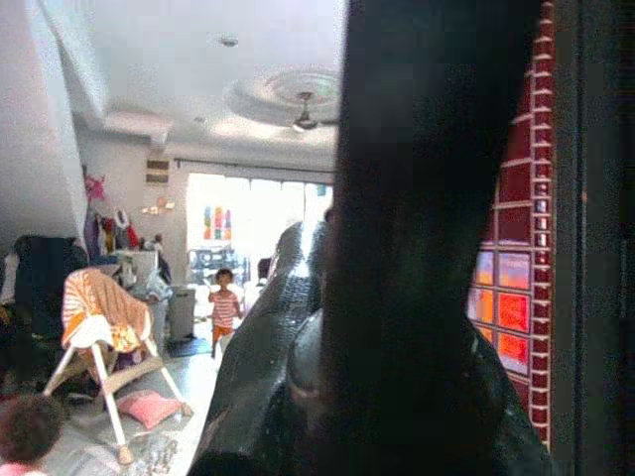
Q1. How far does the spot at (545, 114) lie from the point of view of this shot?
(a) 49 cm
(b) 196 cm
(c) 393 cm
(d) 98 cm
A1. (a)

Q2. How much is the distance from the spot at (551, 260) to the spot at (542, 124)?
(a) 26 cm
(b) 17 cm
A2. (b)

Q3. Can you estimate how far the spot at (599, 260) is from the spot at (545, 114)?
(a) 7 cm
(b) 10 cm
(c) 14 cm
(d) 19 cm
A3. (d)

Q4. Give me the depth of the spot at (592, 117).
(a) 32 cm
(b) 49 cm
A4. (b)

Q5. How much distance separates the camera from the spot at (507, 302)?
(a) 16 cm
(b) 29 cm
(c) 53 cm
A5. (c)

